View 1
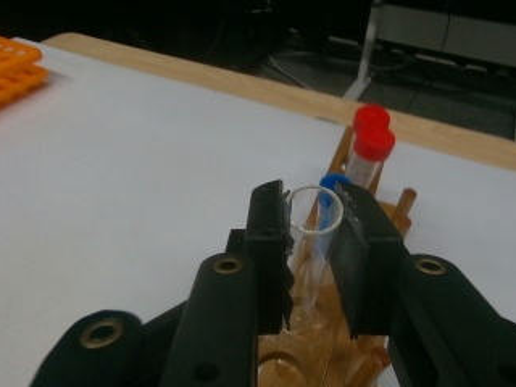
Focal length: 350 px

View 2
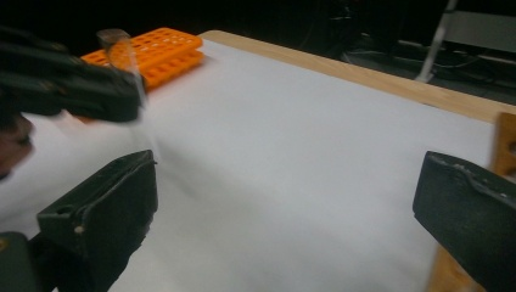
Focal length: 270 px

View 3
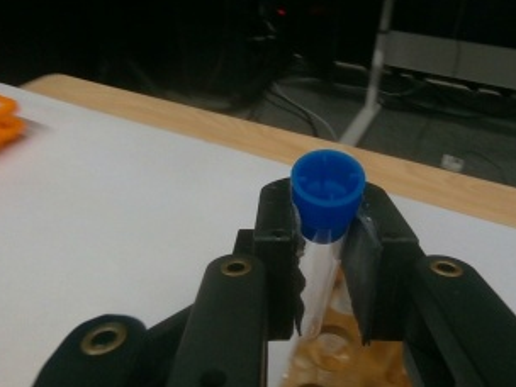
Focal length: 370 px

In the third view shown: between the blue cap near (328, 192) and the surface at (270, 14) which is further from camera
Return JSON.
{"value": "surface at (270, 14)"}
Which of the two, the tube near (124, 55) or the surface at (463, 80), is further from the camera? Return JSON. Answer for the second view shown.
{"value": "surface at (463, 80)"}
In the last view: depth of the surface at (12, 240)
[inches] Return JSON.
{"value_in": 13.8}
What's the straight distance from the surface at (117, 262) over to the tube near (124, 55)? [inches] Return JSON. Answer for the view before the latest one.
{"value_in": 4.9}
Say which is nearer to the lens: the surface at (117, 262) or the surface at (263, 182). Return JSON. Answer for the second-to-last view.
{"value": "surface at (117, 262)"}
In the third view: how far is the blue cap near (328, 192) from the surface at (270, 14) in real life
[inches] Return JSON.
{"value_in": 79.9}
